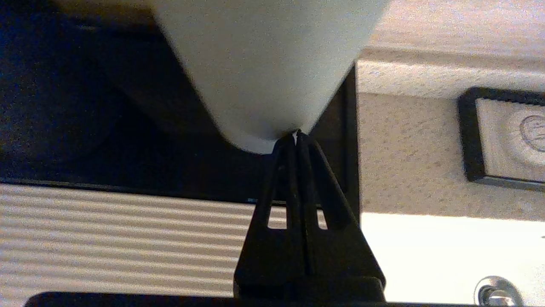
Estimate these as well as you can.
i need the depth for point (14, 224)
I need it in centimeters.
About 14 centimeters
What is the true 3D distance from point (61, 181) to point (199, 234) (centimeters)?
About 8 centimeters
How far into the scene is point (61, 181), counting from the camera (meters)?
About 0.15 meters
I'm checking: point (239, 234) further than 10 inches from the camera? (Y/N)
N
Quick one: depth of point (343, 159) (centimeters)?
About 17 centimeters
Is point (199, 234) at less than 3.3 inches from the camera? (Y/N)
N
